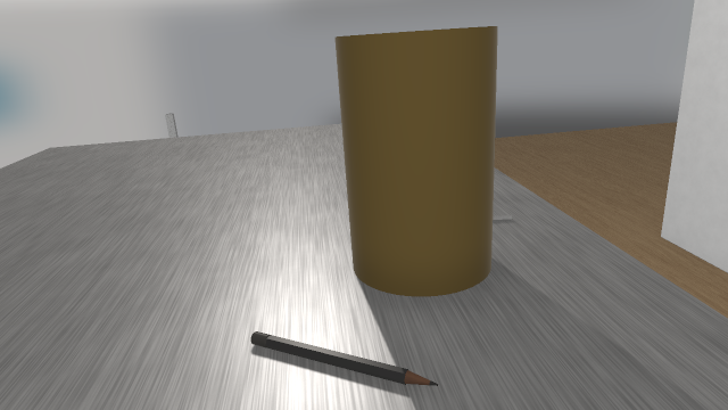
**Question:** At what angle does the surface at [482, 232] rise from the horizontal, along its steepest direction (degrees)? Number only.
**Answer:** 90

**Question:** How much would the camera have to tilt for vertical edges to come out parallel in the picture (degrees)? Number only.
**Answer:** 19

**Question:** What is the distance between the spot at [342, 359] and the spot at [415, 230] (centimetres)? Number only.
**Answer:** 11.3

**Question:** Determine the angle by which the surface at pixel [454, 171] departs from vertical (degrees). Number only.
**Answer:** 0

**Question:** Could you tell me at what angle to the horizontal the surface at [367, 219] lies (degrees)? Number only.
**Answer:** 90

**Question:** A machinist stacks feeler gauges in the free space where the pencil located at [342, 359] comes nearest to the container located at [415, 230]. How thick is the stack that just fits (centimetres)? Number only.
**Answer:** 9.2

